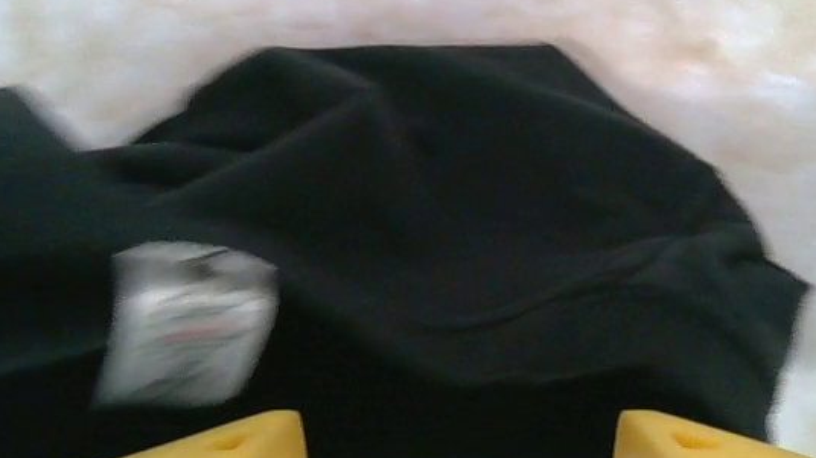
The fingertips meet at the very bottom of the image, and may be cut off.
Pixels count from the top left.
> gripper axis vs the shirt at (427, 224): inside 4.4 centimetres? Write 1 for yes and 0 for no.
1
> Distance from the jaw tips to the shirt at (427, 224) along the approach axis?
11.5 centimetres
